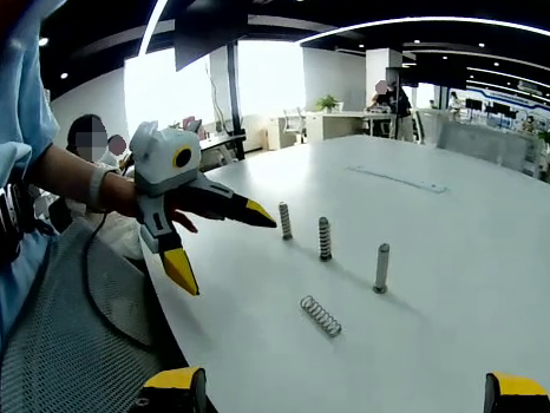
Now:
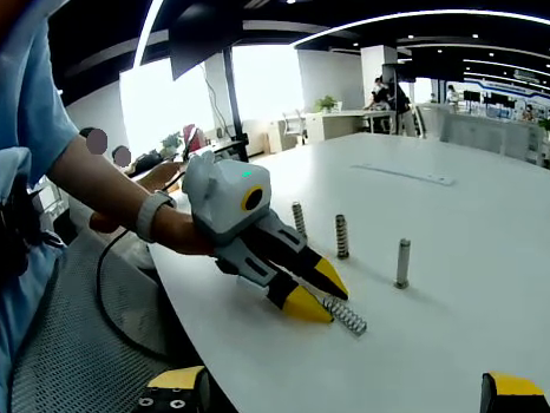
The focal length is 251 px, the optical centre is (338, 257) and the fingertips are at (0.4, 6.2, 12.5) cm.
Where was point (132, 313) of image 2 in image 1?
[120, 302]
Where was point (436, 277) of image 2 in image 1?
[418, 284]
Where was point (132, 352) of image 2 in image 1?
[117, 340]
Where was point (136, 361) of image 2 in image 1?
[121, 350]
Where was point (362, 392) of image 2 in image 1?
[335, 394]
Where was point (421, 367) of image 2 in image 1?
[396, 373]
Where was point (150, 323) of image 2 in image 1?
[136, 314]
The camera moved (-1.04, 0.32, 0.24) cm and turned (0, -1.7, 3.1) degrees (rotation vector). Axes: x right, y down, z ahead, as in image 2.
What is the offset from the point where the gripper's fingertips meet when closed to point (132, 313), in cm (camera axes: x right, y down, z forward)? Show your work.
In image 1: (120, 302)
Lens distortion: too large to triangulate
Depth ≈ 21.8 cm
Right of the camera ≈ -24.5 cm
Down from the camera ≈ 6.7 cm
Offset = (right, down, depth) - fingertips = (-24.5, 6.7, 21.8) - (0.4, 6.2, 12.5) = (-24.9, 0.5, 9.3) cm
Would closing now pinch that exact spot? no
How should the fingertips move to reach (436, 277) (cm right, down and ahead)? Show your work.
In image 1: (418, 284)
Lens distortion: small
Without the rotation = (418, 284) rotated by (0, 1.7, -3.1) degrees = (428, 280)
Parallax in x = 428 - 436 = -8 px, too small to triangulate
Depth ≈ 28.1 cm
Right of the camera ≈ 11.5 cm
Down from the camera ≈ 2.4 cm
Offset = (right, down, depth) - fingertips = (11.5, 2.4, 28.1) - (0.4, 6.2, 12.5) = (11.1, -3.8, 15.6) cm
Would closing now pinch that exact spot? no
